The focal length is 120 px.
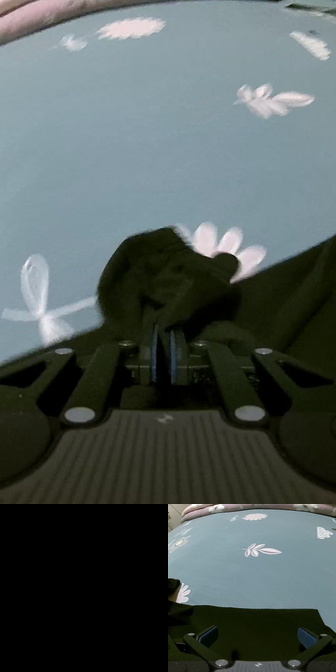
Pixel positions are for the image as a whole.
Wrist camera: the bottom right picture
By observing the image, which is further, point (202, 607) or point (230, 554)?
point (230, 554)

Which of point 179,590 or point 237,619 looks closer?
point 237,619

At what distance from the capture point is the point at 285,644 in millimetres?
167

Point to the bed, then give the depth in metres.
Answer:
(262, 571), 0.303 metres

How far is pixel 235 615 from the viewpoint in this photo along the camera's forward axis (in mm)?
215

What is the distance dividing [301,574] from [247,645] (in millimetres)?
201

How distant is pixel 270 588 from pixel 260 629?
102 millimetres

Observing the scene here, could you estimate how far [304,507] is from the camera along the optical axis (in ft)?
2.106

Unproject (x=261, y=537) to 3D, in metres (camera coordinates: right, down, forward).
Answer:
(0.033, -0.188, 0.431)

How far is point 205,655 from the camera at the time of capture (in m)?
0.061

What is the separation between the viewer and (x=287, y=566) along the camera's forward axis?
299 mm

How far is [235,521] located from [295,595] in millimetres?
598

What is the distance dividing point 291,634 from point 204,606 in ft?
0.579

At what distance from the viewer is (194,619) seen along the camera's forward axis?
23.0 centimetres

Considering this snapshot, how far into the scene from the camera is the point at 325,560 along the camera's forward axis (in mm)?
297

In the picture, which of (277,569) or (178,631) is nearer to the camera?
(178,631)

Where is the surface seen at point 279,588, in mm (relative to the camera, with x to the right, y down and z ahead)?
(58, 0, 259)

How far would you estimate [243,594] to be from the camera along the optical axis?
26.6 cm
